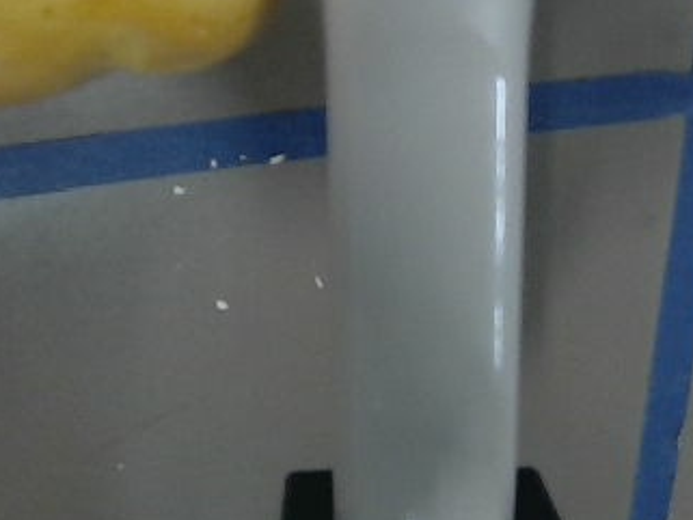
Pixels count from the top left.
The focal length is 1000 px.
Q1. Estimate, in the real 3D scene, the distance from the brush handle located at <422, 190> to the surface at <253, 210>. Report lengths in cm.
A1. 7.2 cm

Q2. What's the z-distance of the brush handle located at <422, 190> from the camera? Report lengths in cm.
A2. 11.3 cm

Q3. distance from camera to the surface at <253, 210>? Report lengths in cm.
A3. 18.1 cm

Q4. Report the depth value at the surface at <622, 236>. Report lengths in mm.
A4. 197 mm

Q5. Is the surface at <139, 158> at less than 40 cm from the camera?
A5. Yes

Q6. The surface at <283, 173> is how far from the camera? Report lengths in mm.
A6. 177 mm

